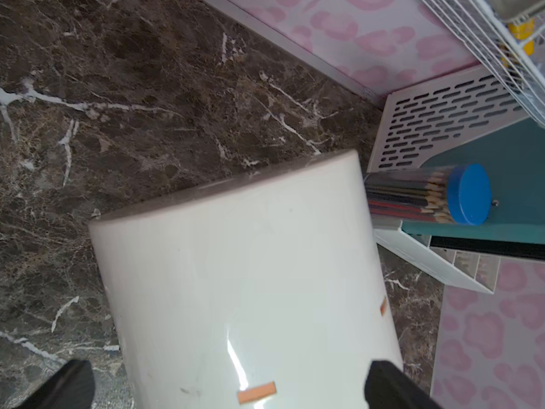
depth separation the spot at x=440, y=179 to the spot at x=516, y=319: 33 centimetres
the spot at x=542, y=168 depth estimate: 40 centimetres
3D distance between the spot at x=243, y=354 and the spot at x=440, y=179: 33 centimetres
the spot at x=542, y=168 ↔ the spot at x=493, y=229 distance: 8 centimetres
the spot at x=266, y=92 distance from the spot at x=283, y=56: 7 centimetres
